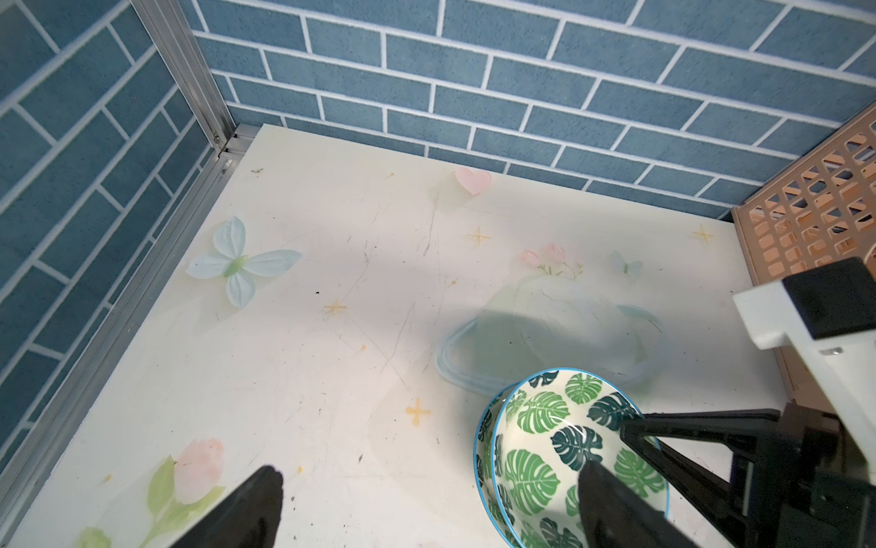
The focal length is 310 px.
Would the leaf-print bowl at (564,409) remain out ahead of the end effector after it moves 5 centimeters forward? yep
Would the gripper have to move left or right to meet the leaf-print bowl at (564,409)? Should be right.
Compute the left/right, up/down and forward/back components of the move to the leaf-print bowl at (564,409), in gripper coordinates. Go 10.5 centimeters to the right, 10.0 centimeters down and 11.2 centimeters forward.
